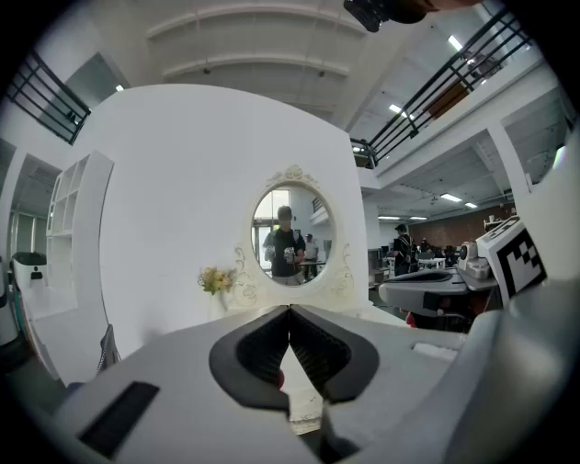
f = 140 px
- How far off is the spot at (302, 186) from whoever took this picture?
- Looks like 30.5 inches.
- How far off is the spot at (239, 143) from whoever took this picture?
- Looks like 29.4 inches.
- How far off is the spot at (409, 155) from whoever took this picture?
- Looks like 81.4 inches.
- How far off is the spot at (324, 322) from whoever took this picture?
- Looks like 2.9 inches.
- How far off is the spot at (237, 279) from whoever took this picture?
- Looks like 25.2 inches.
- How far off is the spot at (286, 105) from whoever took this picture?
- Looks like 33.4 inches.
